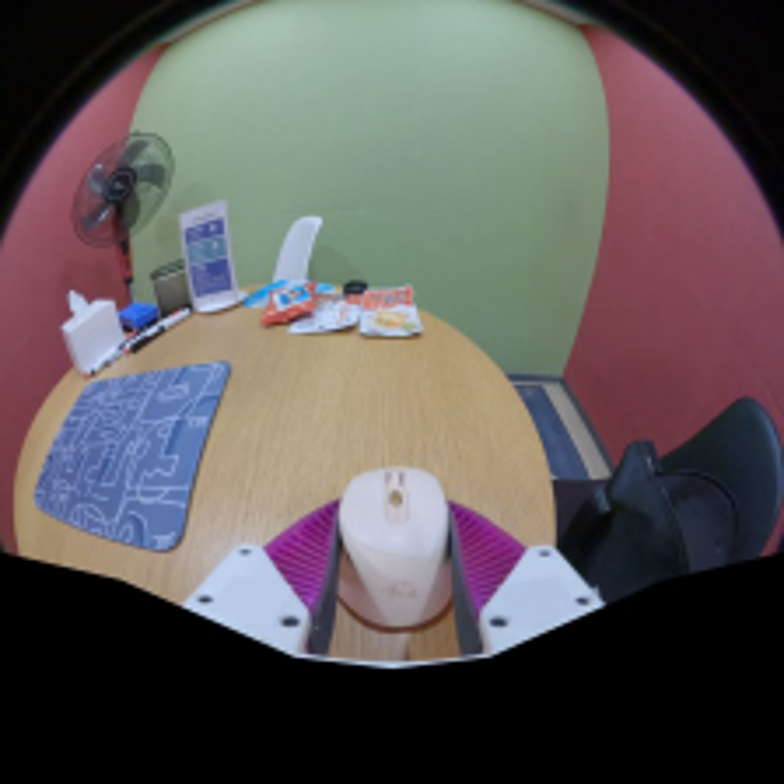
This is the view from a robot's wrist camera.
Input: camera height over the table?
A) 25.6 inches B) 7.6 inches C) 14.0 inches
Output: B
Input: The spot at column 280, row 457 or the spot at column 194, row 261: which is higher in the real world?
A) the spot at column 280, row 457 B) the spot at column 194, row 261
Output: B
